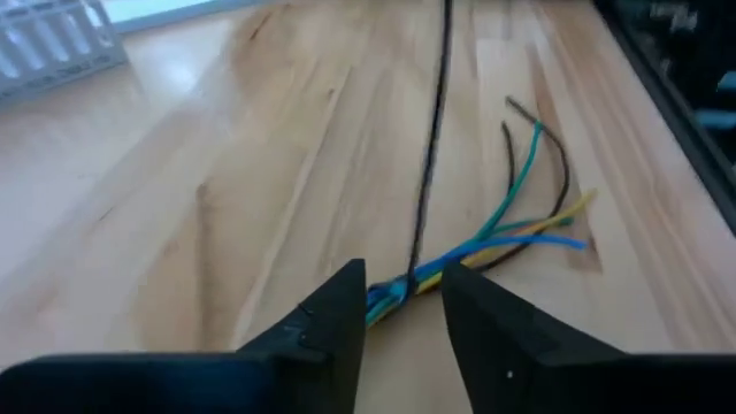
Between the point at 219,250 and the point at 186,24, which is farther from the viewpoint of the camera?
the point at 186,24

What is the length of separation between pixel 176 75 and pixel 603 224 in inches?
10.91

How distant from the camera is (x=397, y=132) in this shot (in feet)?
0.707

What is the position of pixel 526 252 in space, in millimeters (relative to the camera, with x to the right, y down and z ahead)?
(67, 18, 160)

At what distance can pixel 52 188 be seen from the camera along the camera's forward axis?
185 millimetres

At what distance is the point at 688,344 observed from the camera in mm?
134

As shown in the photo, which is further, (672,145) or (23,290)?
(672,145)

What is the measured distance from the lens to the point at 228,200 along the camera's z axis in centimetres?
18.0

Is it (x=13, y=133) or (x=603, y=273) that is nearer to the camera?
(x=603, y=273)

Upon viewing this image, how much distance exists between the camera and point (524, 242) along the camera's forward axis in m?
0.163

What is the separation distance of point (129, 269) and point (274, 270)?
6.1 cm

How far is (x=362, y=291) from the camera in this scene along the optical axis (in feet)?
0.291

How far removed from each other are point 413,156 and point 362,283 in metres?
0.125

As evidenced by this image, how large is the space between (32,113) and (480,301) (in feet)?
0.941

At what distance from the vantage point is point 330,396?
5.7 cm

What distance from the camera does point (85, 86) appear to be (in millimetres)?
248

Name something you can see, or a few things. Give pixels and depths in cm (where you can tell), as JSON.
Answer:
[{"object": "cables", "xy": [507, 240]}, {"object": "black ziptie", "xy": [431, 150], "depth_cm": 20.6}]

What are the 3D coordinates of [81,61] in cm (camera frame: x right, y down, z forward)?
(-19.7, -10.1, 25.0)
